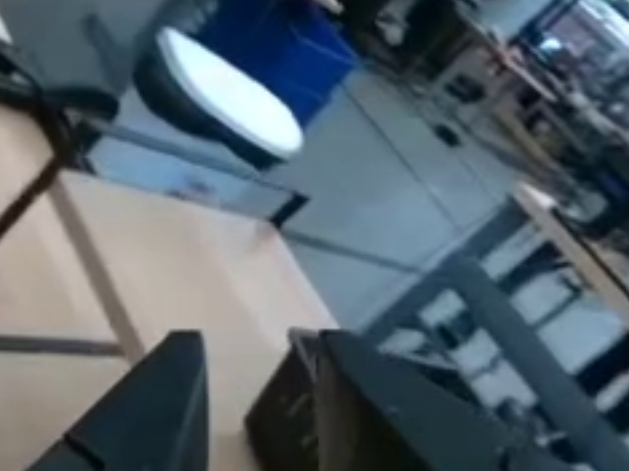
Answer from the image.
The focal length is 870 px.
depth of the surface at column 477, row 73
(Unit: meters) -> Roughly 4.83 metres
Could you estimate how far the surface at column 504, row 338 is from the camera in meters? -> Roughly 2.70 metres
Please determine how far apart the surface at column 477, row 73 and the surface at column 509, row 458 are. (Unit: meters) -> Roughly 4.90 metres
distance from the surface at column 434, row 458 to the surface at column 210, row 44 in meters? -> Roughly 3.24 metres
How far back from the lens is the surface at column 448, row 57 in meters? -> Roughly 4.80 metres
Seen from the camera, which is farther off, the surface at column 210, row 44 or the surface at column 434, row 458? -> The surface at column 210, row 44
Find the distance between the surface at column 504, row 338 and the surface at column 448, row 57. (Unit: meters) -> Roughly 2.45 metres
Estimate depth: the surface at column 509, row 458. (Unit: meters) -> Roughly 0.07 metres
